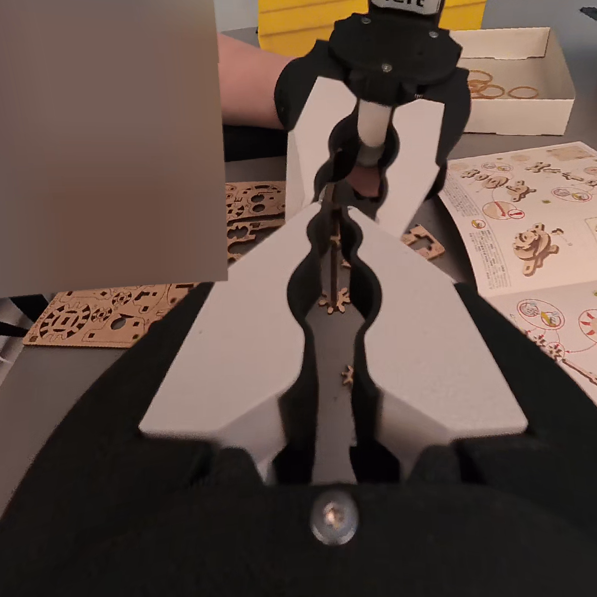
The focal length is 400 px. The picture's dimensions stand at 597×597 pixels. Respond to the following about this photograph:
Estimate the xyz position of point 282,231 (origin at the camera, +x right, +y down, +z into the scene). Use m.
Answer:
(-0.004, -0.020, 0.114)

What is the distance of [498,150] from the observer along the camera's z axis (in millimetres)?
320

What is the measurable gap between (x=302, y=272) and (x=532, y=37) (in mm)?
500

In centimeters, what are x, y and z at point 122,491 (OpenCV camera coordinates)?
(-2.4, 2.6, 6.5)

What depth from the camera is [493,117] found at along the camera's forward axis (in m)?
0.322

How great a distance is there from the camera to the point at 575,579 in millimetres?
47

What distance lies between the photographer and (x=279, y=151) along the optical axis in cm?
37.2

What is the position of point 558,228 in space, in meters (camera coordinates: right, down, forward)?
(0.165, -0.045, 0.235)

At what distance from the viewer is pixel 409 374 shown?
2.91 inches

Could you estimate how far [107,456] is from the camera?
6.8 centimetres

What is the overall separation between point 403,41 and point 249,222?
0.168 metres

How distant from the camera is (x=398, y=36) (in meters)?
0.204

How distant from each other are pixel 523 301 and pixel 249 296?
0.194 metres

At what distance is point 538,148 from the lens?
0.309 m

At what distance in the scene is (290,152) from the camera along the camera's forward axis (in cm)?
18.7

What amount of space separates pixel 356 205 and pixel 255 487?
270mm
